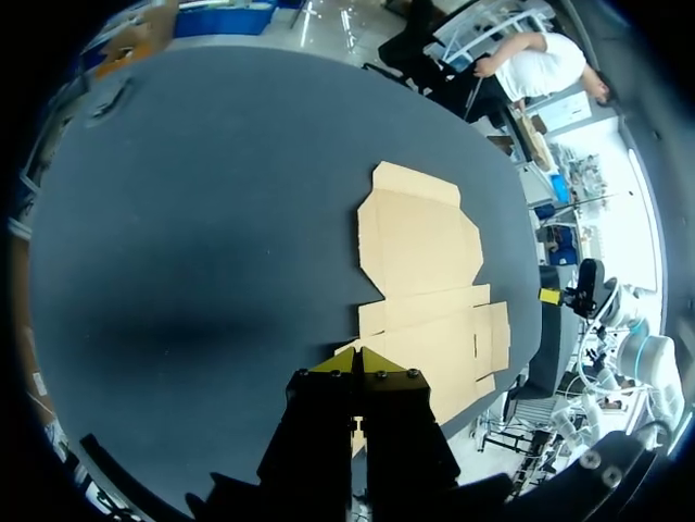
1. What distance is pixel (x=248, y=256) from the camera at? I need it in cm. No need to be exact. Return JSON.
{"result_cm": 20}
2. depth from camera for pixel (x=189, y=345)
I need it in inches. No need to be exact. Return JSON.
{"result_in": 6}
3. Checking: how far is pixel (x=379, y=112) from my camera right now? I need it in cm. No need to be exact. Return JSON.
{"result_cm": 32}
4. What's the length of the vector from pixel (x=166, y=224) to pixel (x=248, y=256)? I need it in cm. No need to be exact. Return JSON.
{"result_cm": 9}
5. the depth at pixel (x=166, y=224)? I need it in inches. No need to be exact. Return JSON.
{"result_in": 6}
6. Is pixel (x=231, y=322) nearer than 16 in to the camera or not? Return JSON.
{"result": true}
